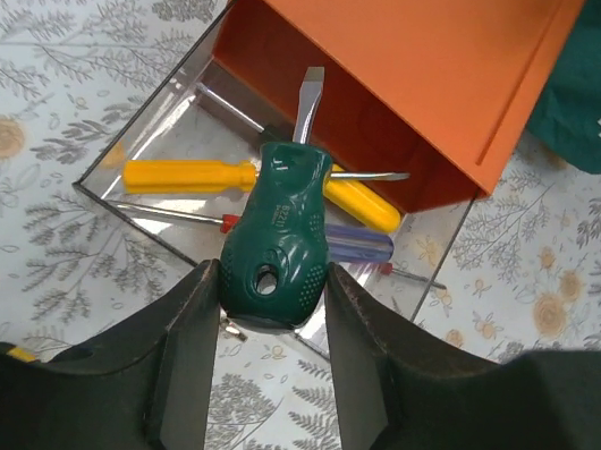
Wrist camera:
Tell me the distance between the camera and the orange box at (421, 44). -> Roughly 229 millimeters.
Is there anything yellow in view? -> Yes, there are yellow tool handles in view.
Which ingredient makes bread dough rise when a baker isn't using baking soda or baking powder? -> Yeast
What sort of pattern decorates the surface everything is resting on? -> It has a print of leafy sprigs and flowers on a pale background.
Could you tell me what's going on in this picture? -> A gripper holds a stubby green-handled screwdriver above a clear-sided container with more screwdrivers in it, next to an orange box on a patterned surface.
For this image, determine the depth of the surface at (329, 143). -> Roughly 278 millimeters.
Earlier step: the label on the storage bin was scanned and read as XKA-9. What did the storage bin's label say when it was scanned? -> XKA-9
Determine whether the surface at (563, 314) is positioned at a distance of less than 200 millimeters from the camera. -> No.
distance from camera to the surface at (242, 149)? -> Roughly 294 millimeters.
